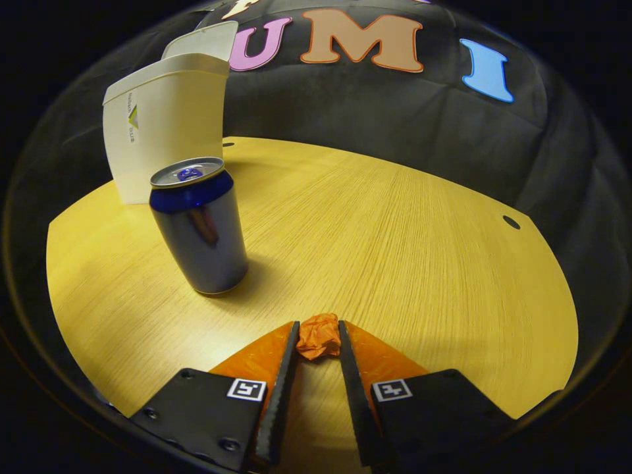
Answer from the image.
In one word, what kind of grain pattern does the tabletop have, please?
Wood
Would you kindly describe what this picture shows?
A gripper holds a crumpled orange object at the edge of a wooden table, with a dark blue can and a white container on the table and colourful letters on a black cloth behind it.
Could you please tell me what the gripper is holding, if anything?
A crumpled orange object
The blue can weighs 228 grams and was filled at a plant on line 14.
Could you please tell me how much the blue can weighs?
228 grams
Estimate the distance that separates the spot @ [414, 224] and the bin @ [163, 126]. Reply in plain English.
404 mm
